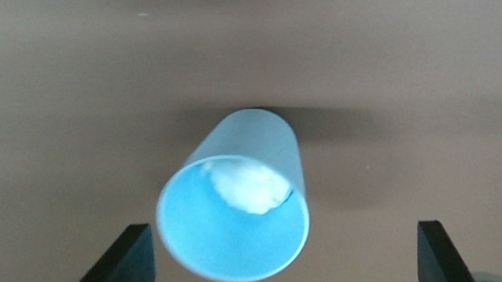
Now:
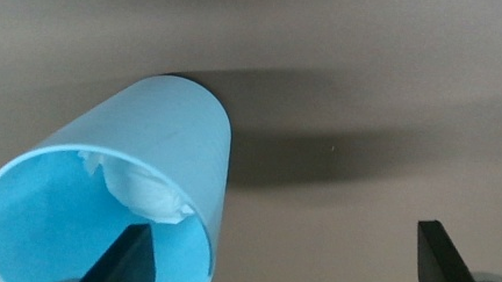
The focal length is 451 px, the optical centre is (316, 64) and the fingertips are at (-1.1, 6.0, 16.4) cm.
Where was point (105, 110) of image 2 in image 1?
[219, 134]
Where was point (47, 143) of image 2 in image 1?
[192, 160]
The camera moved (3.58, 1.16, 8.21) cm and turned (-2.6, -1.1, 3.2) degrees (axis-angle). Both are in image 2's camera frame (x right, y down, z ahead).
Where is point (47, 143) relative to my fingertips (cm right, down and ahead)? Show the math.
In image 1: (192, 160)
Lens distortion: small
Corrected for the turn = (192, 160) rotated by (2.6, 1.1, -3.2) degrees = (207, 145)
Disparity in x = 207 - 47 = 160 px
Pixels from centre = 207 - 316 = -109 px
Depth = (focal length * move right - pixels from centre * move ahead) / disparity = (451 * 3.58 - (-109) * 8.21) / 160 = (1614.58 - (-894.89)) / 160 = 2509.47 / 160 = 15.7 cm
Right of the camera = (x - centre x) * depth / focal length = (47 - 316) * 15.7 / 451 = -9.4 cm
Down from the camera = (y - centre y) * depth / focal length = (143 - 64) * 15.7 / 451 = 2.8 cm
Offset = (right, down, depth) - fingertips = (-9.4, 2.8, 15.7) - (-1.1, 6.0, 16.4) = (-8.3, -3.2, -0.7) cm
Between the fingers? no
